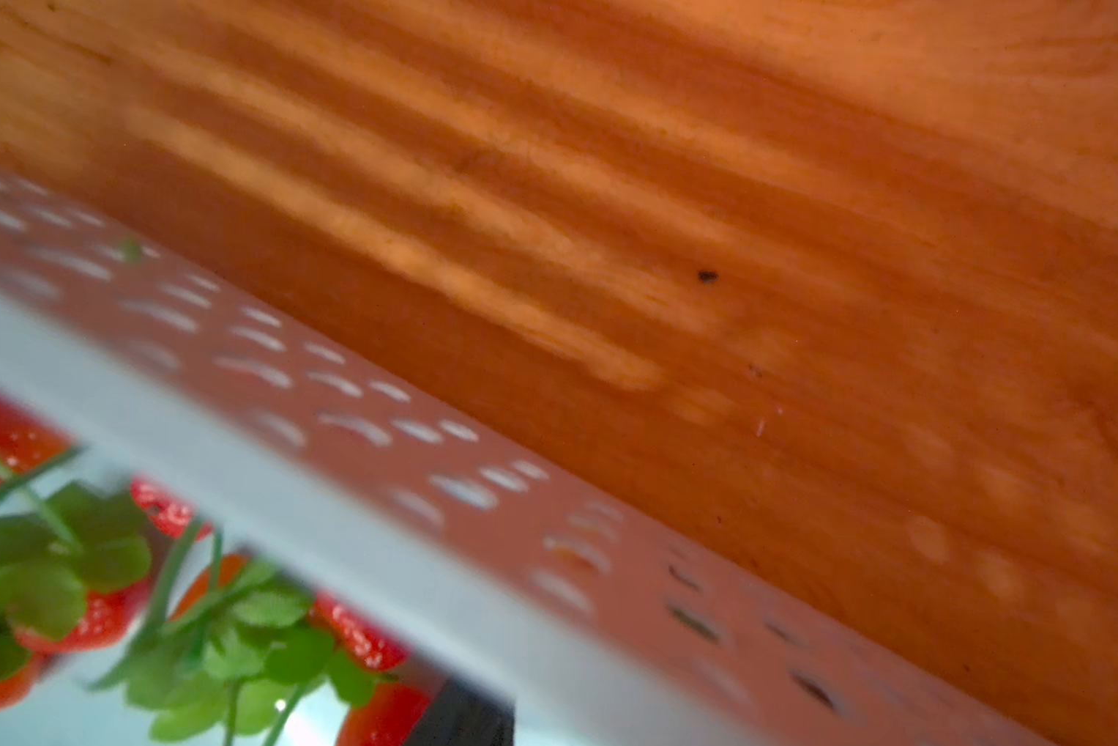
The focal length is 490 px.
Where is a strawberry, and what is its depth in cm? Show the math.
Location: (169, 526)
Edges: (129, 490), (187, 526)
Apparent size = √((187 - 129)² + (526 - 490)²) = 68 px
Physical size ≈ 1.5 cm
Distance from the camera = focal length × physical size / apparent size = 490 × 1.5 / 68 = 10.8 cm
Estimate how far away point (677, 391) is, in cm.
11.2
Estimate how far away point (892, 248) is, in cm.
11.3
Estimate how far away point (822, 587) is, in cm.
10.6
